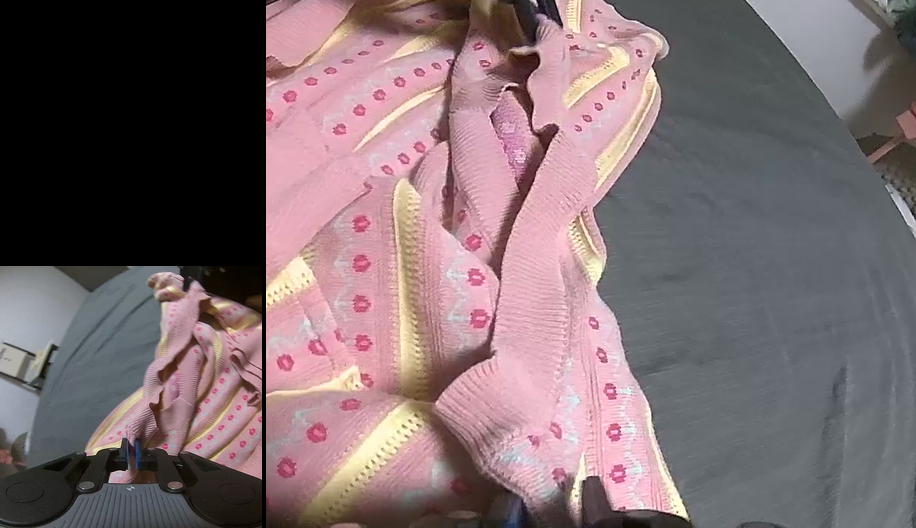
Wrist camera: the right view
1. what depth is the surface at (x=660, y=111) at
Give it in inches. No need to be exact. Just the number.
14
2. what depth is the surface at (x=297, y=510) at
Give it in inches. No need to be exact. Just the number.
5
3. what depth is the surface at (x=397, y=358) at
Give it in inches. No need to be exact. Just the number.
7
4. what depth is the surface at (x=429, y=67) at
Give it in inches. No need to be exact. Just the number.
10
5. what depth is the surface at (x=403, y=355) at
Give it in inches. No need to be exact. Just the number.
7
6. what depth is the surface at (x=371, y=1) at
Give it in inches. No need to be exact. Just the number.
11
